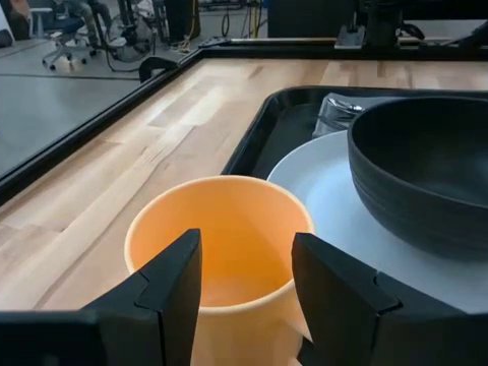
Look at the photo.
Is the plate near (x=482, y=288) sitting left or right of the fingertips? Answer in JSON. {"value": "right"}
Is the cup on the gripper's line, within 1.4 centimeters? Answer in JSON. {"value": false}
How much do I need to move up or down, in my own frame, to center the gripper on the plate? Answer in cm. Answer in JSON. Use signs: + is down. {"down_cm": 8.2}
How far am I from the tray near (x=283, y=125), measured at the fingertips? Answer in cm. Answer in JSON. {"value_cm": 33.8}
